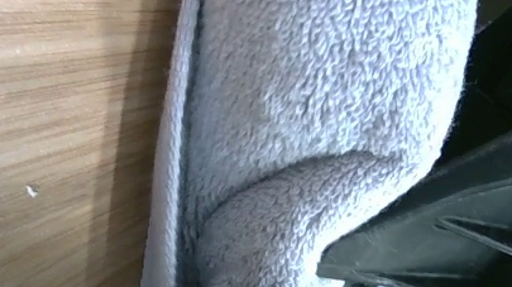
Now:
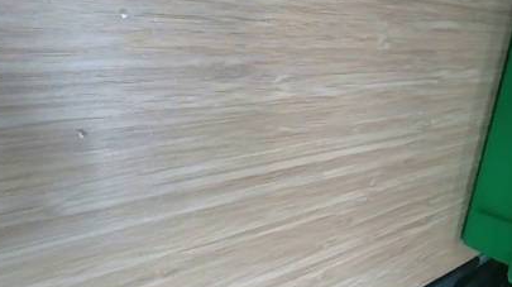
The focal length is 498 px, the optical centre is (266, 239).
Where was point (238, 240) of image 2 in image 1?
hidden
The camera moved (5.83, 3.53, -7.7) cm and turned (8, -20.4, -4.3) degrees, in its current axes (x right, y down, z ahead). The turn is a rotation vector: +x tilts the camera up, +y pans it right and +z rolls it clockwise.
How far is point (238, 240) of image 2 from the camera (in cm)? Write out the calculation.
Match in image 1: hidden, so can't triangulate
Estimated depth ≈ 24.2 cm
